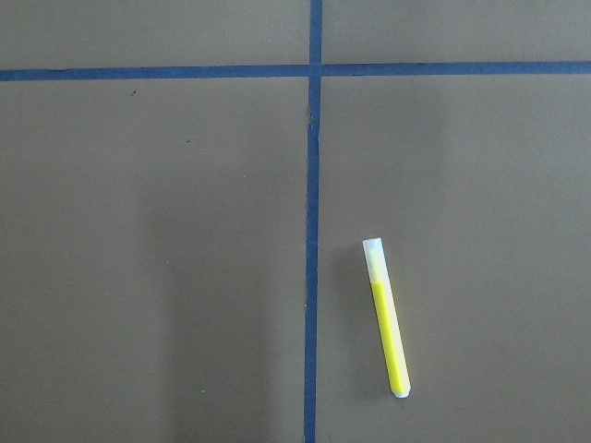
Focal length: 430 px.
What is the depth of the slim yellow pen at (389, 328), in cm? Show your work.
Actual size ≈ 13.0 cm
Edges: (372, 239), (402, 397)
Size in pixels = √((402 - 372)² + (397 - 239)²) = 161 px
Depth = focal length × actual size / size in pixels = 430 × 13.0 / 161 = 34.7 cm
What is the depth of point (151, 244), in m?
0.374
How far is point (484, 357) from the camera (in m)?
0.354
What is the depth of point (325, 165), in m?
0.363
